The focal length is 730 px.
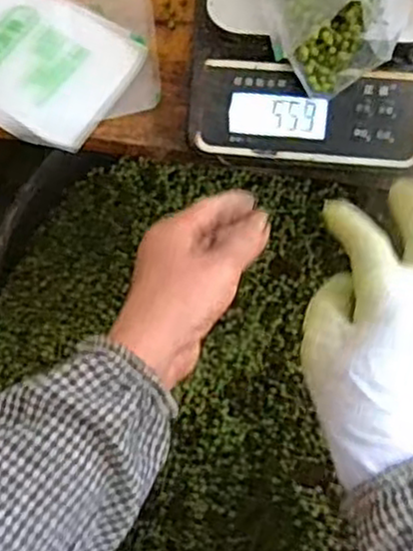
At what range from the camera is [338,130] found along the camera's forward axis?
18.77 inches

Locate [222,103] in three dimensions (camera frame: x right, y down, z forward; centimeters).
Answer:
(1.0, -11.1, 47.2)

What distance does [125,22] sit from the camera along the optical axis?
0.50 meters

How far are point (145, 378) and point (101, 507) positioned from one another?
64 millimetres

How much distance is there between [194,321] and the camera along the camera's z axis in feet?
1.24

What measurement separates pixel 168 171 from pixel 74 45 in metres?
0.19

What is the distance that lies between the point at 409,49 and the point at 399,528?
28.5 cm

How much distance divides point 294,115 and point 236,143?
1.63 inches

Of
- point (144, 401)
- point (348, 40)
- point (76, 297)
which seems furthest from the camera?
point (76, 297)

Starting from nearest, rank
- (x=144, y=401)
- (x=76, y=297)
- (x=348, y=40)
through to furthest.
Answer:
(x=144, y=401), (x=348, y=40), (x=76, y=297)

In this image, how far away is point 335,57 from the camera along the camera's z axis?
0.45m

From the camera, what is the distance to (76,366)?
1.142 feet

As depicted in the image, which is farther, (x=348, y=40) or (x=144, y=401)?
(x=348, y=40)

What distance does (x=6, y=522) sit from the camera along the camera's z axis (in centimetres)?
32.3

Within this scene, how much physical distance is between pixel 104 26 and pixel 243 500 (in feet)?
1.26

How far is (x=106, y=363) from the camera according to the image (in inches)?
13.90

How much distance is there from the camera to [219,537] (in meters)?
0.61

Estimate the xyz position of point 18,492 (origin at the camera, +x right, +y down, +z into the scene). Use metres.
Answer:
(-0.085, 0.098, 0.327)

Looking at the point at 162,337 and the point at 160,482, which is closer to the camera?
the point at 162,337

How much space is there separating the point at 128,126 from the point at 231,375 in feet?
0.73

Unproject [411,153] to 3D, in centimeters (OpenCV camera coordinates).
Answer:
(12.7, -7.8, 48.1)

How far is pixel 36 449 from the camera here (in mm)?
334

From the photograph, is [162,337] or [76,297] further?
[76,297]
